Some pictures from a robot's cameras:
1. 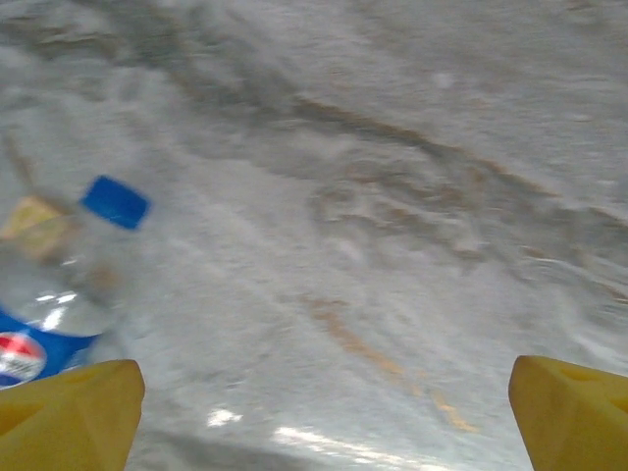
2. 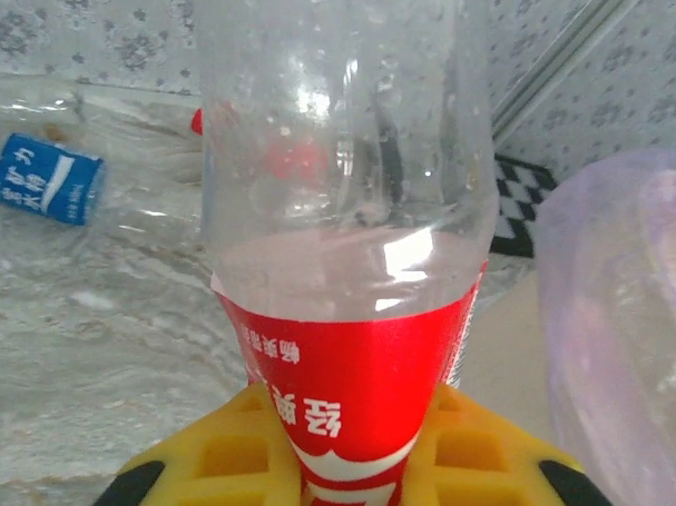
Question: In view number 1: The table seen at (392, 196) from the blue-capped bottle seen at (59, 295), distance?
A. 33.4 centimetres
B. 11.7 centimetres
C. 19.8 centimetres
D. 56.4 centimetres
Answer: C

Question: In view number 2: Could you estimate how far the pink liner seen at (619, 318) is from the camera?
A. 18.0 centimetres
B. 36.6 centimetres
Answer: A

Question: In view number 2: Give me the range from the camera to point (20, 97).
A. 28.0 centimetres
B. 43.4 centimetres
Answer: B

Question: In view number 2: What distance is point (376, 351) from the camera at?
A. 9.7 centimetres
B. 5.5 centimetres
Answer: B

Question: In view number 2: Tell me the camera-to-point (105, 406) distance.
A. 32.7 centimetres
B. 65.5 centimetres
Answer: A

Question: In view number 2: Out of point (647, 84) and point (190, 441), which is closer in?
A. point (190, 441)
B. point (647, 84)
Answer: A

